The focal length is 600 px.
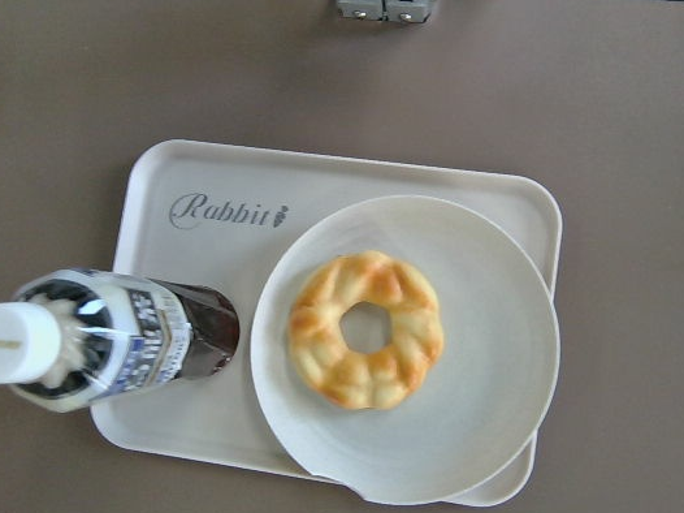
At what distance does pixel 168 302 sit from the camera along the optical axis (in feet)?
1.046

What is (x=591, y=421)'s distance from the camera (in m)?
0.391

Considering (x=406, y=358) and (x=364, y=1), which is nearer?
(x=406, y=358)

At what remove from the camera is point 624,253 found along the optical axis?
0.399 meters

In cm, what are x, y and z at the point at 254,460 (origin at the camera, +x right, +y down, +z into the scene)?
(-6.1, 14.1, 41.6)

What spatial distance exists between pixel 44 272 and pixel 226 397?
16.7cm

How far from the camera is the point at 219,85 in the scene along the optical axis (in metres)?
0.451

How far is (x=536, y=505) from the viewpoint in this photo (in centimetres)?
39.0

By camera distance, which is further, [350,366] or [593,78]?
[593,78]

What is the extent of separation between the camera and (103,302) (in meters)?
0.266

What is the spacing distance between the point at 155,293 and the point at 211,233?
0.131 meters

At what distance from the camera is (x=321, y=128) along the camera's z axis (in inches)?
17.18

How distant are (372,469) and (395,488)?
20 millimetres

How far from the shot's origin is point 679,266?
39.4cm

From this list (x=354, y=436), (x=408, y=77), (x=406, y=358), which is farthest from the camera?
(x=408, y=77)

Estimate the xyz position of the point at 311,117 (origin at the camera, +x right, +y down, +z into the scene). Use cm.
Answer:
(-2.2, -10.0, 43.8)

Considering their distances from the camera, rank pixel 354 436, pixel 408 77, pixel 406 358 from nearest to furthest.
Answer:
pixel 406 358
pixel 354 436
pixel 408 77

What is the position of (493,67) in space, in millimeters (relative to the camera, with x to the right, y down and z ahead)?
(107, -134, 424)

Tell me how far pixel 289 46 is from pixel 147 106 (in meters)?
0.115

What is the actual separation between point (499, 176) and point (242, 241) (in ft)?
0.609

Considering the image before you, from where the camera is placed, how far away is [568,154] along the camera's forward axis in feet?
1.348

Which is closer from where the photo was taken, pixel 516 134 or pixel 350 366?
pixel 350 366

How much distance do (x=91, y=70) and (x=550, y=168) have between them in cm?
34.8
